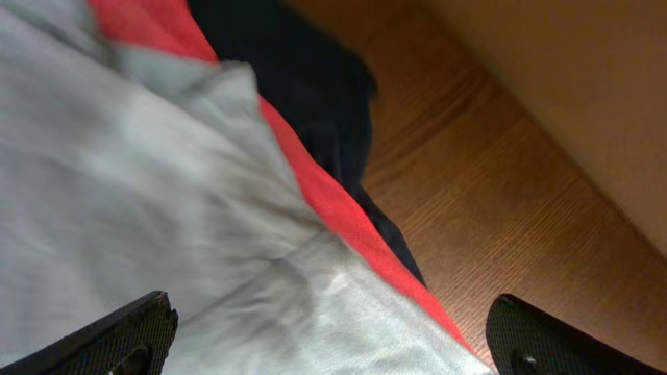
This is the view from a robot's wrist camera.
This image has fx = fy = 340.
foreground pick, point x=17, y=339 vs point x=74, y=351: Point x=74, y=351
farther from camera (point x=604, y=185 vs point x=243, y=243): Point x=604, y=185
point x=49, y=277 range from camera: 15.6 cm
